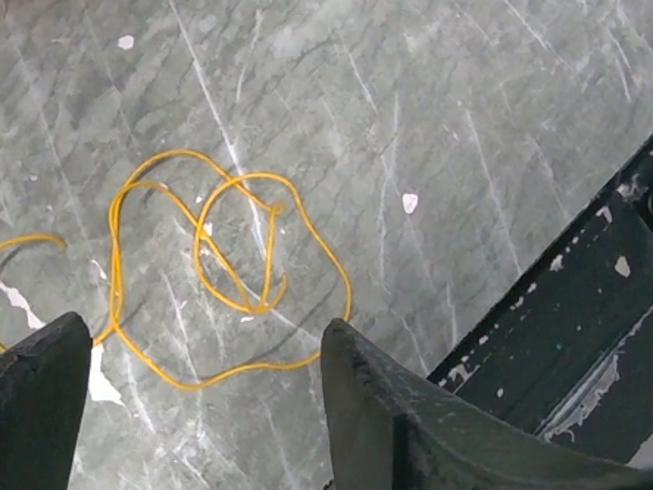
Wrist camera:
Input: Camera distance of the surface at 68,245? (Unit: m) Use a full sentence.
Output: The surface at 68,245 is at a depth of 0.275 metres.
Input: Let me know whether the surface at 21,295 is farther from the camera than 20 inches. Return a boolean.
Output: False
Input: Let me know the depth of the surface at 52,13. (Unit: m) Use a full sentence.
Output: Measured from the camera, the surface at 52,13 is 0.273 metres away.
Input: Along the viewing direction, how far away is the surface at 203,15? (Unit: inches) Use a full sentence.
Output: The surface at 203,15 sits 11.7 inches from the camera.
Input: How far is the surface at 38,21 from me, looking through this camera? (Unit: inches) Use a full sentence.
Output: The depth of the surface at 38,21 is 10.6 inches.
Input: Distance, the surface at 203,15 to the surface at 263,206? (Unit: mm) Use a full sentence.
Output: From the surface at 203,15 to the surface at 263,206 it is 95 millimetres.
